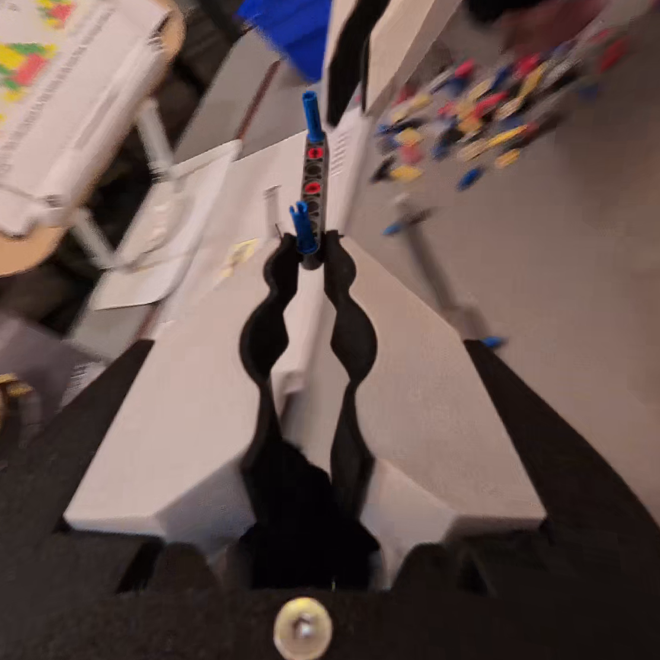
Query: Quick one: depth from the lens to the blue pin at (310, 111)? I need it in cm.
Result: About 14.9cm from the camera.
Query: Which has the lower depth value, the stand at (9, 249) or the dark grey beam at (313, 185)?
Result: The dark grey beam is in front.
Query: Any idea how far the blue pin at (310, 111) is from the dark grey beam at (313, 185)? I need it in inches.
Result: Around 1.0in, point to point.
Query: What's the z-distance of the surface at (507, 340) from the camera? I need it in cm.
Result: That's 23.7cm.
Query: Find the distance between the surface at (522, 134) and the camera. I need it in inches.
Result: The camera is 11.3in from the surface at (522, 134).
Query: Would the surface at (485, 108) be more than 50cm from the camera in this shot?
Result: No
